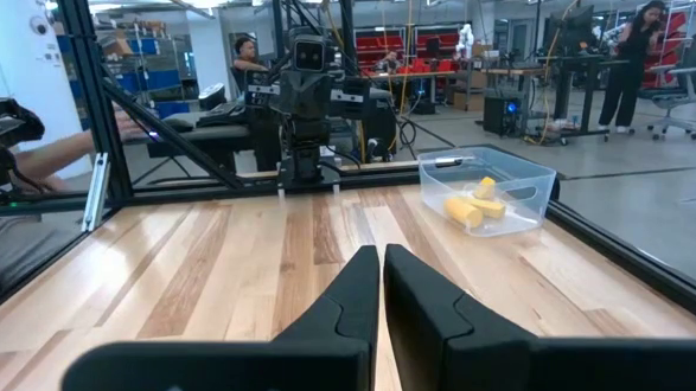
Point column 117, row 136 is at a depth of 69 centimetres.
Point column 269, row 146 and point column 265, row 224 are 56 centimetres apart.
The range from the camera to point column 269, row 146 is 115 centimetres.
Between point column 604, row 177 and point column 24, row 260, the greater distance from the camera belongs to point column 604, row 177.
